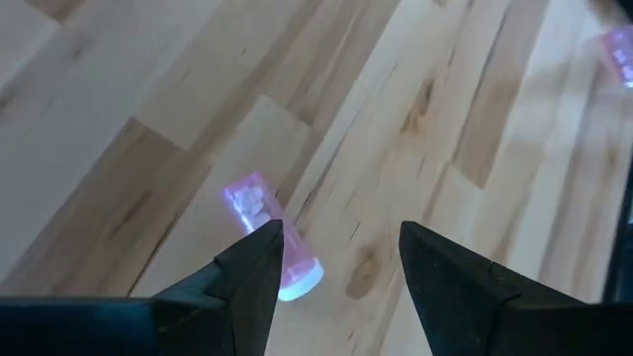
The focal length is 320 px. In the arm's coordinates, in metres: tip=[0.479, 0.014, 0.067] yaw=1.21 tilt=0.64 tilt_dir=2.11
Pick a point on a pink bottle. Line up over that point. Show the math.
Pink bottle: pixel (296, 253)
Spot straight below the gripper: (279, 232)
Error right in the image ≈ 0.006 m
Error up in the image ≈ -0.011 m
Image right, in the arm's axes = (cos(yaw), sin(yaw)) = (cos(1.21), sin(1.21)) = (0.353, 0.936)
Image up, in the arm's axes = (-sin(yaw), cos(yaw)) = (-0.936, 0.353)
Move = error right · image right + error up · image up = 0.006 · (0.353, 0.936) + (-0.011) · (-0.936, 0.353) = (0.012, 0.002) m
New position = tip + move = (0.479, 0.014) + (0.012, 0.002) = (0.491, 0.016) m
Distance to move = √(0.012² + 0.002²) = 0.012 m
Already lined up (within 0.02 m)? 0.012 < 0.02, so yes
